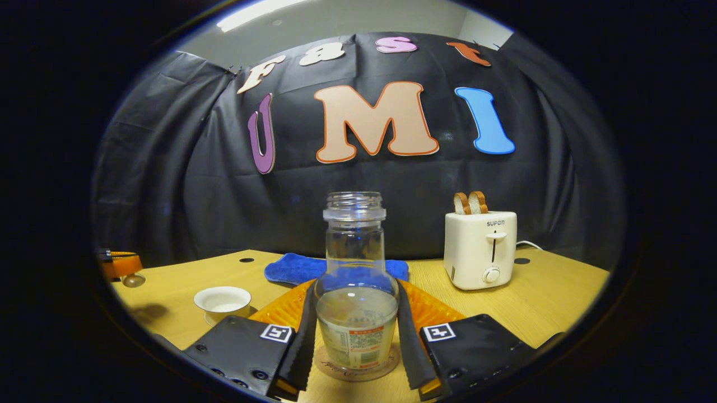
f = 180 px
- the spot at pixel (x=293, y=103) distance from the spot at pixel (x=285, y=326) (mm): 799
- the cup near (x=222, y=300) depth estimate (mm): 174
- the cup near (x=222, y=300) → the spot at pixel (x=258, y=95) length (mm): 996
- the spot at pixel (x=473, y=262) z distance from camera (mm): 286
- depth of the spot at pixel (x=347, y=246) (mm): 105
